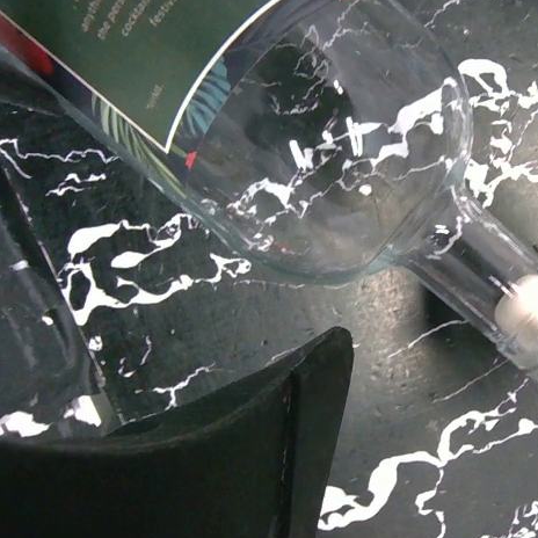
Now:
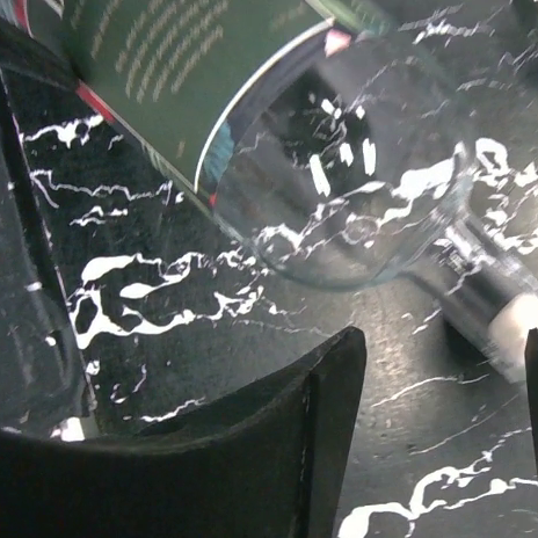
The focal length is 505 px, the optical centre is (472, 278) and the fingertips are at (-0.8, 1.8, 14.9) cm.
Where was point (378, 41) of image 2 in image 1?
out of view
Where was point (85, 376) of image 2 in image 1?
[88, 352]
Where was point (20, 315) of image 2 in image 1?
[11, 297]
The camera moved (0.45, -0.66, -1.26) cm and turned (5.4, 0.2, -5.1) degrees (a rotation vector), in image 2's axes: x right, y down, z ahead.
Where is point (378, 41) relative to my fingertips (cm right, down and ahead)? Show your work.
In image 1: out of view, so can't triangulate
Estimated depth ≈ 14.2 cm
Right of the camera = (x - centre x) · depth / focal length = (378 - 472) · 14.2 / 505 = -2.6 cm
Down from the camera = (y - centre y) · depth / focal length = (41 - 278) · 14.2 / 505 = -6.7 cm
From the fingertips = (right, down, depth) - fingertips = (-2.6, -6.7, 14.2) - (-0.8, 1.8, 14.9) = (-1.8, -8.5, -0.7) cm
Would closing now pinch that exact spot? no
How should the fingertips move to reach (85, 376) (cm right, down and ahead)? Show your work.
In image 1: (88, 352)
Lens distortion: too large to triangulate
Estimated depth ≈ 23.7 cm
Right of the camera ≈ -18.5 cm
Down from the camera ≈ 4.6 cm
From the fingertips = (right, down, depth) - fingertips = (-18.5, 4.6, 23.7) - (-0.8, 1.8, 14.9) = (-17.7, 2.8, 8.8) cm
Would closing now pinch that exact spot? no
